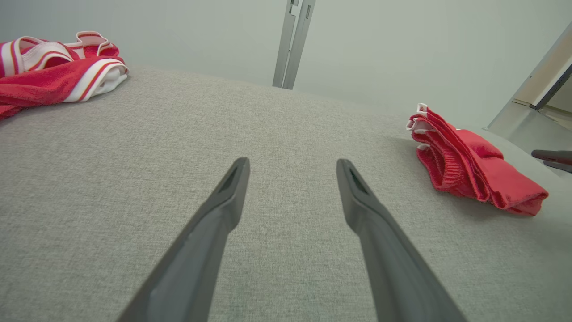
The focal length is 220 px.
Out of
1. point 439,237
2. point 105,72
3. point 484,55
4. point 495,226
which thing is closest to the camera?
point 439,237

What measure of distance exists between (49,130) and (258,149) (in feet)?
0.712

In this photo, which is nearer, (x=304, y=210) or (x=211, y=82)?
(x=304, y=210)

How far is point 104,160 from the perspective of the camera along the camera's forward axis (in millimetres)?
196

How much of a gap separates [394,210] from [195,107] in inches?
10.88

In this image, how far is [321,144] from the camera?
11.31 inches

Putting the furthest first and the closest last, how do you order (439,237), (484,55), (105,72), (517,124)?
(517,124), (484,55), (105,72), (439,237)

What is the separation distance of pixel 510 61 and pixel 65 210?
1.275 metres

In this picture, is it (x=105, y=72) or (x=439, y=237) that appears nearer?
(x=439, y=237)

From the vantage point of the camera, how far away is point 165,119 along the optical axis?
0.856 feet

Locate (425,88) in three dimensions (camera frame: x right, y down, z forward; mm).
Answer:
(538, -251, 830)

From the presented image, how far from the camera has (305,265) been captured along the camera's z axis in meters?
0.168

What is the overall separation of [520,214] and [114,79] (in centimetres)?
57.0

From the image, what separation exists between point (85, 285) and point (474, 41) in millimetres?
1101

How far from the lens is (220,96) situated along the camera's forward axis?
338 millimetres

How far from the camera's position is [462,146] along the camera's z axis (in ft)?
0.800

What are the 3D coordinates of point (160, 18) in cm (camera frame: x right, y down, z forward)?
(-36.2, -38.8, 60.6)

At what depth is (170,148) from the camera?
225mm

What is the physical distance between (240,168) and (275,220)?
0.110 metres

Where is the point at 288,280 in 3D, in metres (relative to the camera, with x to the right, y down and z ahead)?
(0.002, 0.093, 0.158)

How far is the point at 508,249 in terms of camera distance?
22.3 cm

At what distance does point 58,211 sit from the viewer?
0.155 metres

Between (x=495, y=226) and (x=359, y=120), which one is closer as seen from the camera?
(x=495, y=226)
